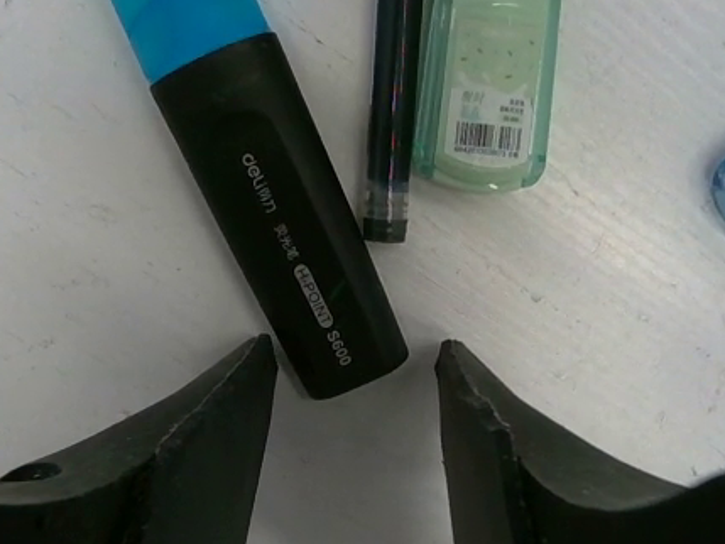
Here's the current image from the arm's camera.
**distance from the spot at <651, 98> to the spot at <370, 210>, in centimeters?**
6.6 cm.

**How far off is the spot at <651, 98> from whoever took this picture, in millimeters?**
141 mm.

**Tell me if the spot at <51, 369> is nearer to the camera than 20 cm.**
Yep.

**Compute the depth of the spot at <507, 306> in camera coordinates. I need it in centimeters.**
14.8 cm.

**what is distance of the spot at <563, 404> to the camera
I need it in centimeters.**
15.1 cm.

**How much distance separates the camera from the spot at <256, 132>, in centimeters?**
12.9 cm.

